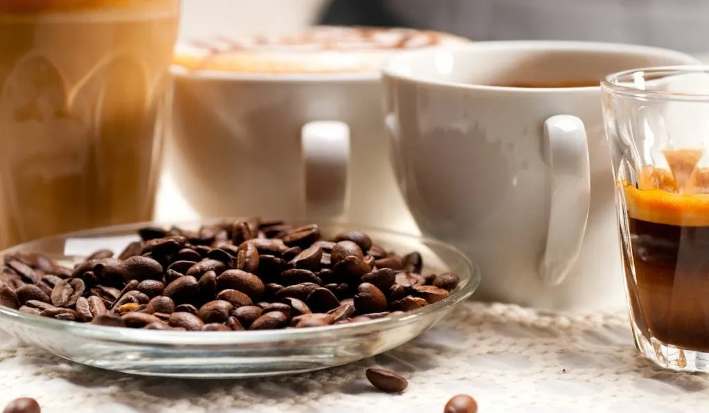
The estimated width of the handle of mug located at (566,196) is 10 millimeters.
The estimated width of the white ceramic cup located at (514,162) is 81 millimeters.
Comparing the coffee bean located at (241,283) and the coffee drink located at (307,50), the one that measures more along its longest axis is the coffee drink.
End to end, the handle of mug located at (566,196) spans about 41 millimeters.
